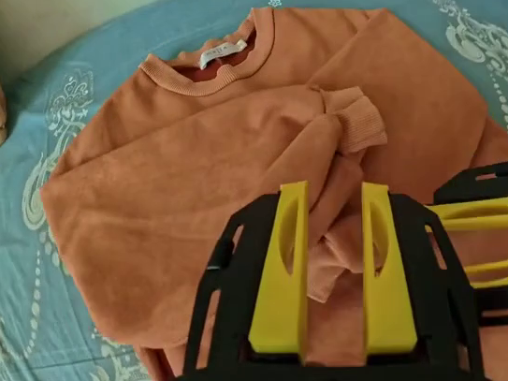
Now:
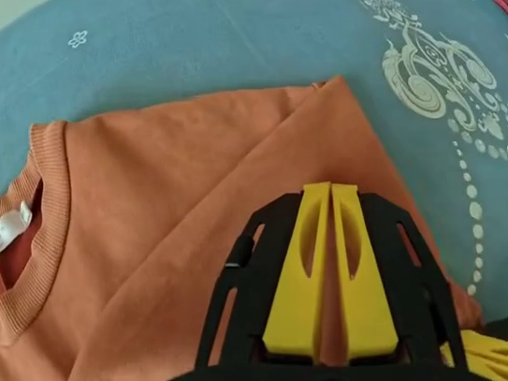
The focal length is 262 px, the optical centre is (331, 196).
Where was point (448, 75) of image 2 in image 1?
[487, 43]
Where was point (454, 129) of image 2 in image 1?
[490, 69]
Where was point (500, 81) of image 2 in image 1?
out of view
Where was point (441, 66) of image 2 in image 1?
[482, 38]
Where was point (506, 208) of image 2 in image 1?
out of view
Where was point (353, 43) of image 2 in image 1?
[428, 22]
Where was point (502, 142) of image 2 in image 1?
out of view
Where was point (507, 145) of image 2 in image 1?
out of view
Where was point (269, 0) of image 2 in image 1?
out of view
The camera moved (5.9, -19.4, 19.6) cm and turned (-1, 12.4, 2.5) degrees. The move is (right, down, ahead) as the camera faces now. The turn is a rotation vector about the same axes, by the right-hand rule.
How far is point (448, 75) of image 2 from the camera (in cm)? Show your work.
Match in image 1: (487, 43)
Lens distortion: too large to triangulate
Estimated depth ≈ 34.0 cm
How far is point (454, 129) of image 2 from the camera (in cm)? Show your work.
Match in image 1: (490, 69)
Lens distortion: too large to triangulate
Estimated depth ≈ 30.0 cm
